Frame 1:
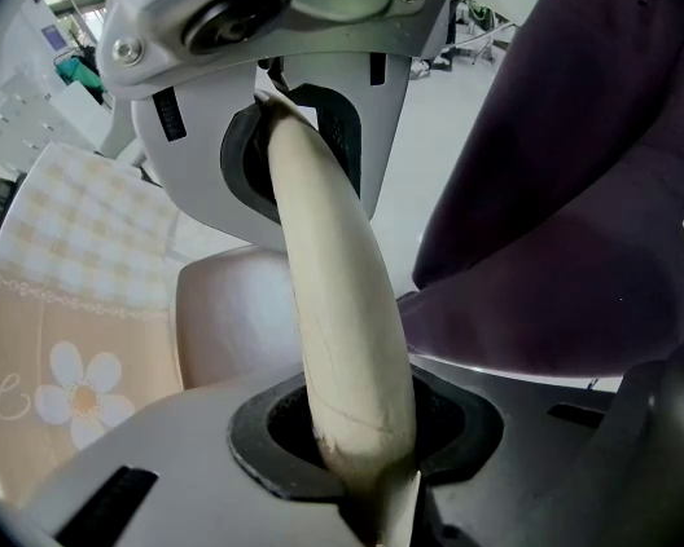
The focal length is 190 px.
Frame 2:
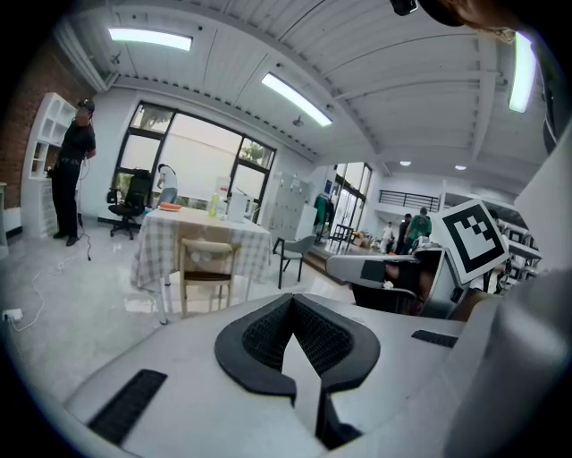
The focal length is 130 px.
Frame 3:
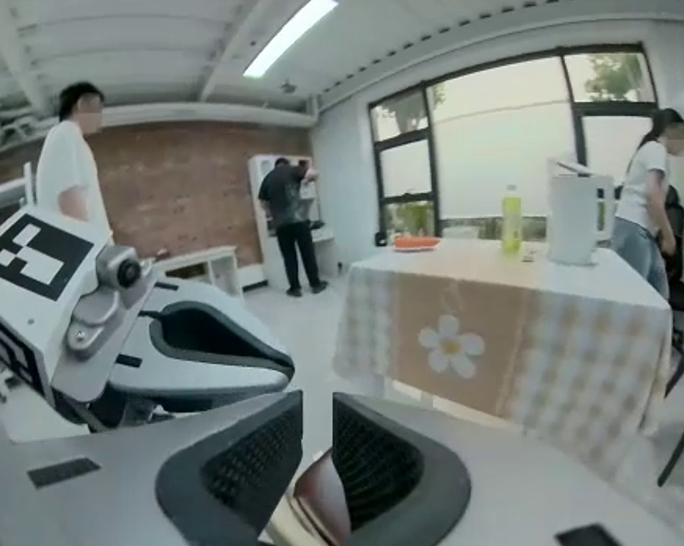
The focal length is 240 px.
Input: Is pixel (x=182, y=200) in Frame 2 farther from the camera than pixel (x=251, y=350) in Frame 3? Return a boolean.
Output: true
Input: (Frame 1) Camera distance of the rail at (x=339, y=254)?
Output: roughly 6.3 centimeters
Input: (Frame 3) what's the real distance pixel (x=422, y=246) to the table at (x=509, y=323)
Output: roughly 45.9 centimeters
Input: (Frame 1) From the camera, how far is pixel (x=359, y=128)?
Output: roughly 6.9 centimeters
